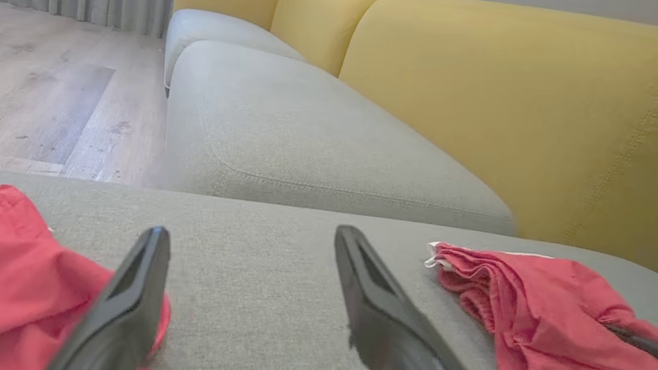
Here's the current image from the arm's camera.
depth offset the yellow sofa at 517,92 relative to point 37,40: -48.0 in
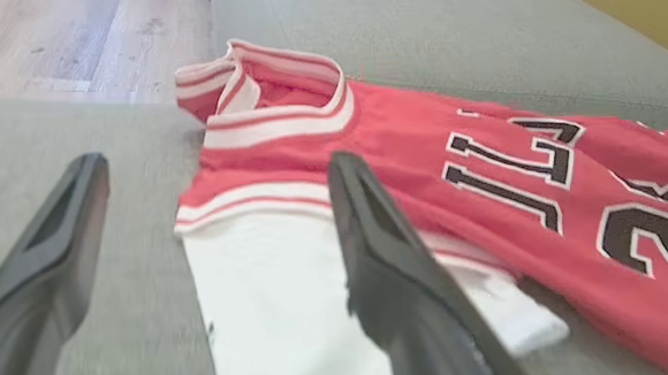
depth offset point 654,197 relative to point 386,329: 9.9 in
